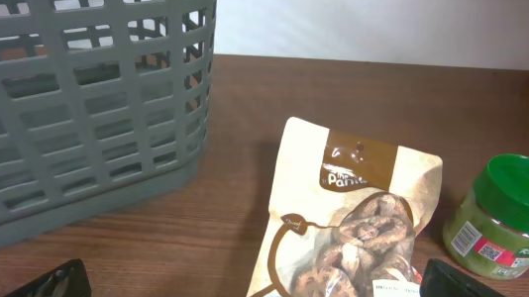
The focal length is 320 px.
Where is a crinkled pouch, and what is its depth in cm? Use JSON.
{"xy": [356, 188], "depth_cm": 29.8}
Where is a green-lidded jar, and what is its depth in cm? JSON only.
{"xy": [514, 219], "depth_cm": 22.3}
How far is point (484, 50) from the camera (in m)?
0.596
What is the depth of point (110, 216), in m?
0.294
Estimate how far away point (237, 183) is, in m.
0.337
